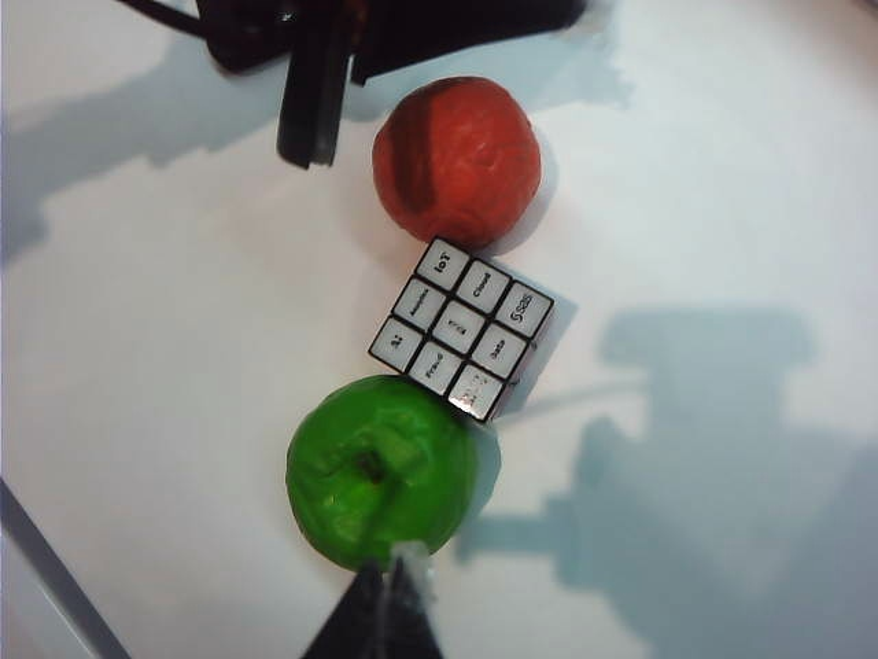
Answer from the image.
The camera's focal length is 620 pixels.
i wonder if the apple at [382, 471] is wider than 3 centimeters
yes

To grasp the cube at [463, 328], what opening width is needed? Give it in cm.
5.8

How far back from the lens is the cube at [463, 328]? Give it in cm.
25.2

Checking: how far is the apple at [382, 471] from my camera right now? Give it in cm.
24.2

